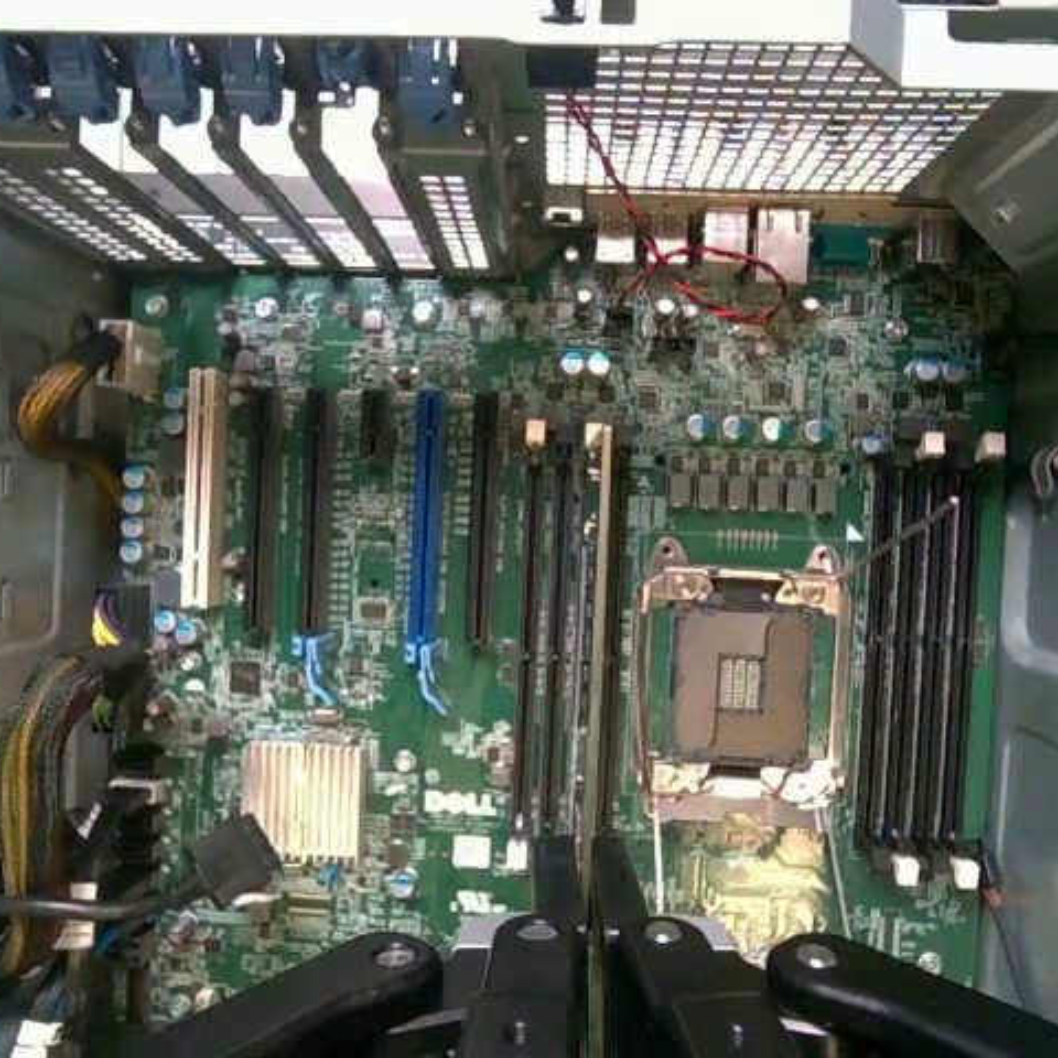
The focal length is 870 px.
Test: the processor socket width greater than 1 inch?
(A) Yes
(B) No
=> A
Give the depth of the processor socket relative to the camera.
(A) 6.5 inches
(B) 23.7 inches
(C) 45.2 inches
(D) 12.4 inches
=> D
